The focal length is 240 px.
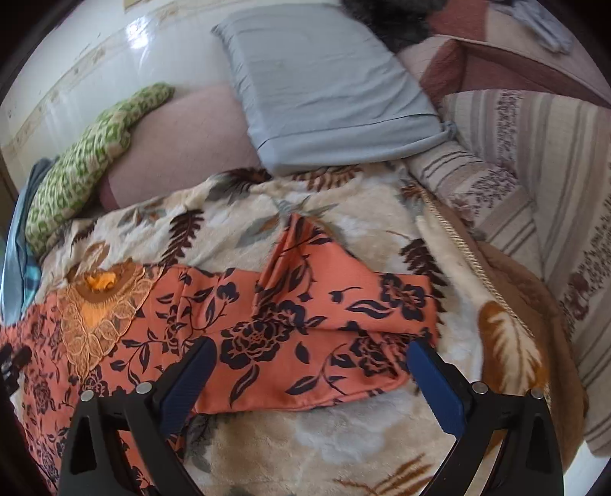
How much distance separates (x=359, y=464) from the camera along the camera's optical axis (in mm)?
145

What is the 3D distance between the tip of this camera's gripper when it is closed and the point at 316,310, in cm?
9.9

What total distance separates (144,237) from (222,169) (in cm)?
22.2

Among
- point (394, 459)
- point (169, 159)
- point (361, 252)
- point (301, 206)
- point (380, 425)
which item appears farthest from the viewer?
point (169, 159)

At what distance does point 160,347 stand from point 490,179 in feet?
1.845

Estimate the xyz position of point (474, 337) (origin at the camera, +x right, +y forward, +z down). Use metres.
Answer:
(0.185, 0.208, 0.078)

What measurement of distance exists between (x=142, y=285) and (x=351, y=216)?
34.4cm

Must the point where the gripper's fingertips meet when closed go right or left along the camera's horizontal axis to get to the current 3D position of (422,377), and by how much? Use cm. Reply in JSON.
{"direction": "right", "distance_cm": 5.1}

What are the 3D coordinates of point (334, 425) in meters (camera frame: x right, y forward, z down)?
(0.023, 0.180, 0.145)

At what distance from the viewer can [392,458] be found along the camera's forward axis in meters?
0.145

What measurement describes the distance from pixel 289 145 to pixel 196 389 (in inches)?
13.21

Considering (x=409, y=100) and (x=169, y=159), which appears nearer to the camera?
(x=409, y=100)

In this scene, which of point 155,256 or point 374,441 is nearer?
point 374,441

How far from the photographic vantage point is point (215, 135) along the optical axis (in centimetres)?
41.4

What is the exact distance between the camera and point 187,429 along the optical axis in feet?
0.581

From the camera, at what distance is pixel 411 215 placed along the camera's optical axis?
13.72 inches

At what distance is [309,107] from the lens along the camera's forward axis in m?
0.311

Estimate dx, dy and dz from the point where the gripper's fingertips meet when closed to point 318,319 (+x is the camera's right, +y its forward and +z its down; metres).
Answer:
(0.007, 0.095, 0.013)

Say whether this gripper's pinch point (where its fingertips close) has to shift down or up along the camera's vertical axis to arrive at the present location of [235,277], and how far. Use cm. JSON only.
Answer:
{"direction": "up", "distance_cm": 2.6}

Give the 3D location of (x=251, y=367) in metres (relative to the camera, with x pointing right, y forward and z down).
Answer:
(-0.058, 0.212, 0.098)

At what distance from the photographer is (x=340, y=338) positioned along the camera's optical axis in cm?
22.5

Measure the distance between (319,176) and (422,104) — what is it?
25.9 cm

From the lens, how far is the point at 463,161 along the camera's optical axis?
0.339 metres

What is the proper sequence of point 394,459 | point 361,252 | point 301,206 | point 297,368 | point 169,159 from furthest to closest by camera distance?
point 169,159 > point 301,206 > point 361,252 > point 297,368 > point 394,459

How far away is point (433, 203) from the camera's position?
1.121ft

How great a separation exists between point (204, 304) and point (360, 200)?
28.4cm
